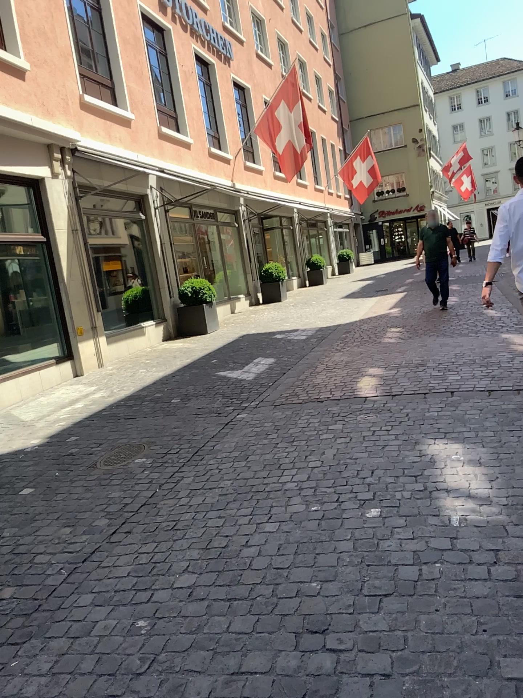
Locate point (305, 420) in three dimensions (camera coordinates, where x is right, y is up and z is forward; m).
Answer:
(0.34, -0.58, 4.63)

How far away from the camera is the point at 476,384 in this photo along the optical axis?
491 centimetres

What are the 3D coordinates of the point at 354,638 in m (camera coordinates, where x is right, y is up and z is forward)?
(0.30, -0.97, 1.94)

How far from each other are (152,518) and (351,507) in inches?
43.4

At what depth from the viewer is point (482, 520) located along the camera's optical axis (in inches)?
103

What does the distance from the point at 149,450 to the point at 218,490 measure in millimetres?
1178

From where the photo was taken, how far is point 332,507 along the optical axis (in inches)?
116

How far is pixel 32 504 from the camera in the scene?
3.70 m

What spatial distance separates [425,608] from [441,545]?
17.3 inches

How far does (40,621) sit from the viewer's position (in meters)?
2.40

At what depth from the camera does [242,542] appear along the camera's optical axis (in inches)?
108

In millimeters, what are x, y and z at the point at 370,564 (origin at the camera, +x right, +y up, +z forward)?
(438, -882, 2367)

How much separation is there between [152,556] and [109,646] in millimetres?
638

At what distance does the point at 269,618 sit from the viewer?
2.12 m

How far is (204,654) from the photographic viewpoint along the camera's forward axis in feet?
6.54

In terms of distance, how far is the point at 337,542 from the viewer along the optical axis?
2590 mm
